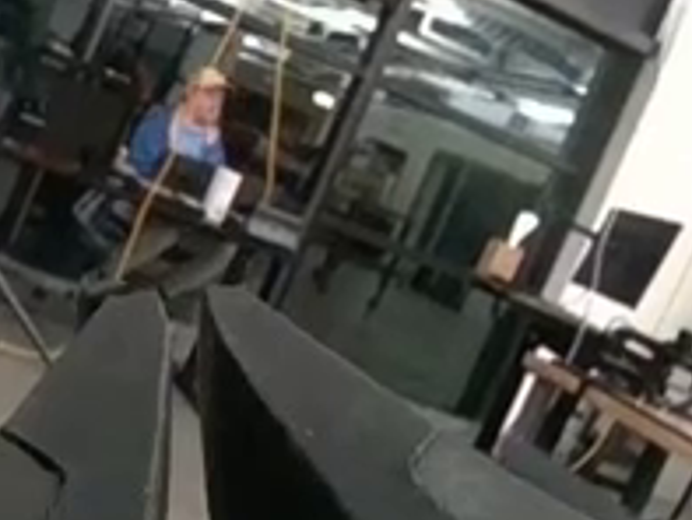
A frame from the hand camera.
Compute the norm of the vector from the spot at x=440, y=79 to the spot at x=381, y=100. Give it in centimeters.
Estimated: 26 cm.

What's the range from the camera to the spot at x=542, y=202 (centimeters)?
Roughly 490 cm.

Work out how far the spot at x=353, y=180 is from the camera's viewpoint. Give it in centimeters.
It's roughly 458 cm from the lens.

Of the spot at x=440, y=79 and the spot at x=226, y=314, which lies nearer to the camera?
The spot at x=226, y=314, I think.

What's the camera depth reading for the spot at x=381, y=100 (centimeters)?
Estimated at 458 cm.

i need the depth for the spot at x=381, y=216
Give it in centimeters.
The depth is 466 cm.

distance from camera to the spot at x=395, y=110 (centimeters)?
The spot at x=395, y=110 sits about 461 cm away.

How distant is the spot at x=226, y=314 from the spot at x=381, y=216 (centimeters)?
Estimated: 456 cm.

